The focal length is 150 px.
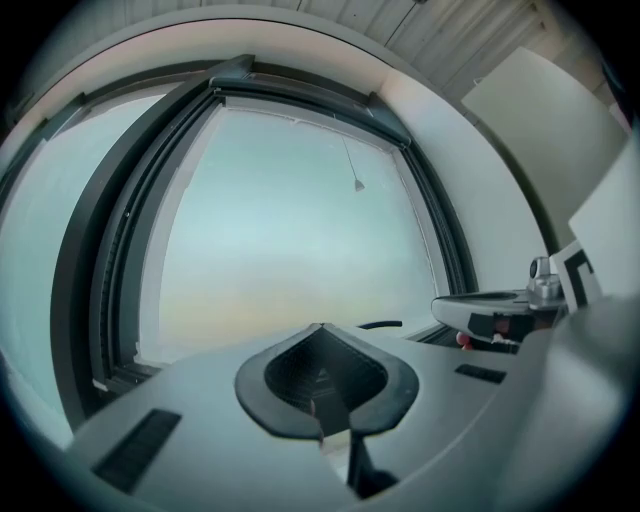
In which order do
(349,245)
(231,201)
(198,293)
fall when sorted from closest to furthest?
(198,293) < (231,201) < (349,245)

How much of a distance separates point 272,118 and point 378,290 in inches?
25.54

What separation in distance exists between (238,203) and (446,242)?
597mm

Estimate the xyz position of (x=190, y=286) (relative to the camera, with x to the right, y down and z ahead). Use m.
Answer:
(-0.219, 0.056, 0.207)

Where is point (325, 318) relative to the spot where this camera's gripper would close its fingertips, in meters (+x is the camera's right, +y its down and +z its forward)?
(0.002, 0.070, 0.162)

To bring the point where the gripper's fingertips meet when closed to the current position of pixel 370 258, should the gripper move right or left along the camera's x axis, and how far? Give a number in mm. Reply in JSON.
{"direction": "right", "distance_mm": 116}

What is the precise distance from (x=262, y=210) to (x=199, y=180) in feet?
0.555

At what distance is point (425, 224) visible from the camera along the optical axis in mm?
478

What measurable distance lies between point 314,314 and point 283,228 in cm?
18.1

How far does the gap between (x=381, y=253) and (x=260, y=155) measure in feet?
1.355

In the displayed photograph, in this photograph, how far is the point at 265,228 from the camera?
28.9 centimetres

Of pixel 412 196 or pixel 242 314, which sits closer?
pixel 242 314

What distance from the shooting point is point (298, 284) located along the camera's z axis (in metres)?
0.277

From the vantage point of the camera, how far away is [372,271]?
1.146 ft

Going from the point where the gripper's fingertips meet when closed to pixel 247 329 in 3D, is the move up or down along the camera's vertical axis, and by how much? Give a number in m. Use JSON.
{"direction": "down", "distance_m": 0.073}

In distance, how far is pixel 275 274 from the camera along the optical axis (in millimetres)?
268

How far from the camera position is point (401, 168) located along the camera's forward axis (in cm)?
57.5

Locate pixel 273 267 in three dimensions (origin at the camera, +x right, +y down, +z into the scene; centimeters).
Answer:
(-8.6, 2.6, 27.1)

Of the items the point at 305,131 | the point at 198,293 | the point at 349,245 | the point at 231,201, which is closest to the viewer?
the point at 198,293

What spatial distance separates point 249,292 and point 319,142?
0.509m

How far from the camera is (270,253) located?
0.277m

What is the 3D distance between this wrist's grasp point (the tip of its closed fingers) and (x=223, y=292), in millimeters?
206

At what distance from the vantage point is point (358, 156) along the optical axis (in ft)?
1.653

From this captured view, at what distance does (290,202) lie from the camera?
1.081 feet

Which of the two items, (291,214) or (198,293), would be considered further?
(291,214)

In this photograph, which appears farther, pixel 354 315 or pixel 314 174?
pixel 314 174

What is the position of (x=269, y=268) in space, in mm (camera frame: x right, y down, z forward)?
(-92, 28, 267)
